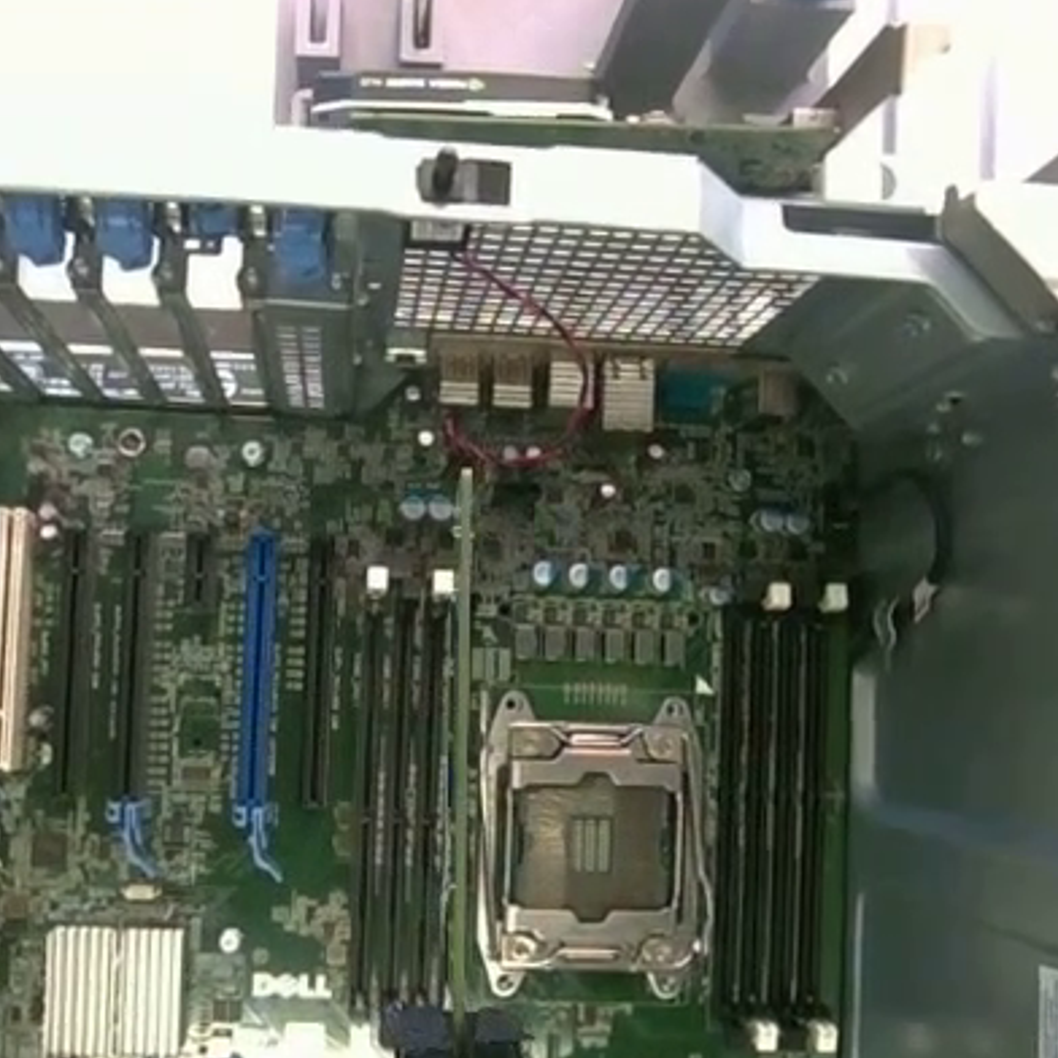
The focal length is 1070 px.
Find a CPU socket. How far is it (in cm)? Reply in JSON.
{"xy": [595, 848], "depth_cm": 36.3}
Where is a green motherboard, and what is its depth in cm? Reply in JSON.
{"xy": [192, 892], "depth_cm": 35.7}
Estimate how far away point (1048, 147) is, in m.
0.411
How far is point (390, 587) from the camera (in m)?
0.363
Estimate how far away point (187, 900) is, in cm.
35.7
